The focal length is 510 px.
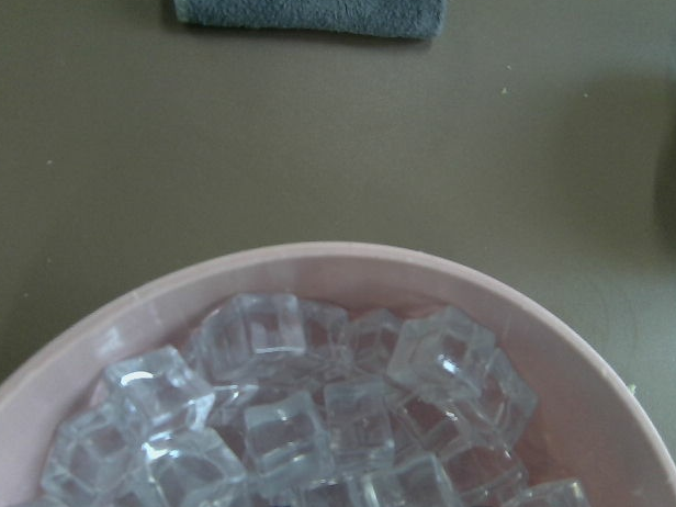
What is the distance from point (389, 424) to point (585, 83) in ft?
0.681

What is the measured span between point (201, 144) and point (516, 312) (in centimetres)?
14.9

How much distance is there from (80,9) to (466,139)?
0.181m

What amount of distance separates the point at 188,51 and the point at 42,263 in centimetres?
10.8

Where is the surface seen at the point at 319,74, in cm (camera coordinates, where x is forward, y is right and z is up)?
(23.4, -0.8, 8.3)

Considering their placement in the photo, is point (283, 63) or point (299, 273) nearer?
point (299, 273)

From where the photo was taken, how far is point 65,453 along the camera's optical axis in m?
0.133

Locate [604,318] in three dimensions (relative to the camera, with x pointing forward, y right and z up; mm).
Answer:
(248, 130, -32)

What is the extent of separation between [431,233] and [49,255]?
0.531ft

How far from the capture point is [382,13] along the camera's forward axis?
9.03 inches

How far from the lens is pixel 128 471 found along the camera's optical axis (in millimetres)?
139

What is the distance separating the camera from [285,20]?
22.3 centimetres

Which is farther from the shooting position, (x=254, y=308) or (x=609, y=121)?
(x=609, y=121)

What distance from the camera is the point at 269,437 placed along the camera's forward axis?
0.510ft

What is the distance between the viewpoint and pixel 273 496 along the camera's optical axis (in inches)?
6.08

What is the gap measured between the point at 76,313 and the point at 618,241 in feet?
0.828

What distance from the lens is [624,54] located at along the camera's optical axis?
10.65 inches

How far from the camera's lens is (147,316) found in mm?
121

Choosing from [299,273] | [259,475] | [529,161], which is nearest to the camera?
[299,273]

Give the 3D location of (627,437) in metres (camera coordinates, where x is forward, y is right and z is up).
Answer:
(0.140, 0.080, -0.051)

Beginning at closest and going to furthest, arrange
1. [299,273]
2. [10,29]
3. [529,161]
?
1. [299,273]
2. [10,29]
3. [529,161]

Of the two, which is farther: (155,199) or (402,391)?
(155,199)

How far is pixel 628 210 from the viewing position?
10.19 inches
